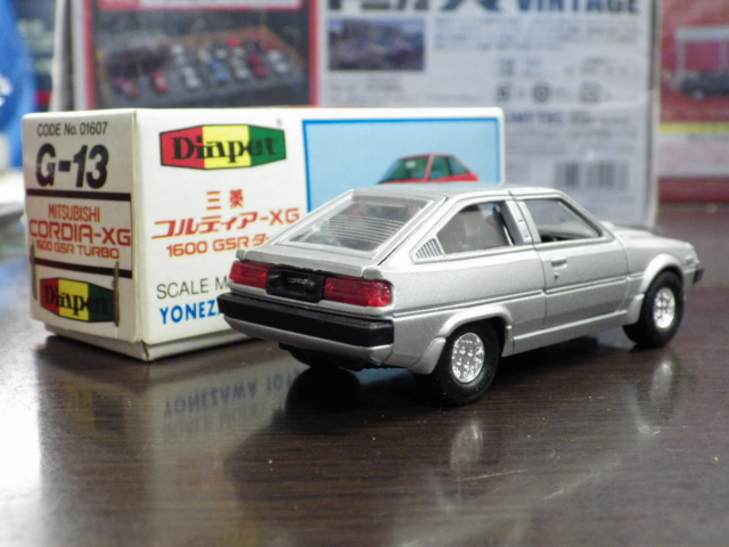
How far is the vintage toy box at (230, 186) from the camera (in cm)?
26.4
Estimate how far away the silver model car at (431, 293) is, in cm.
20.7
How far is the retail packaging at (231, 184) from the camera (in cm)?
26.4
